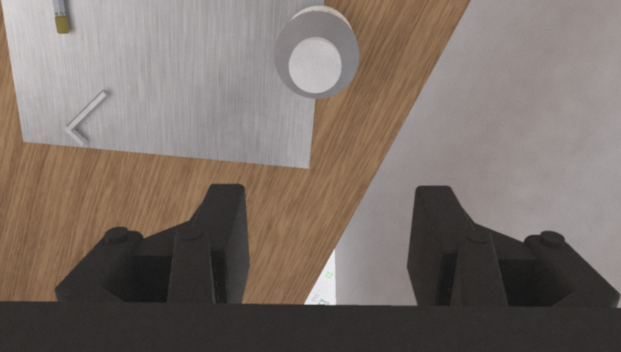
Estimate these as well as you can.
* **nearest to cam (the bottle near x=317, y=53|point x=580, y=234):** the bottle near x=317, y=53
* **camera-to-hex key near x=83, y=116 distance:** 40.5 centimetres
* **depth order point x=518, y=228 vs point x=354, y=77 - farther:** point x=518, y=228
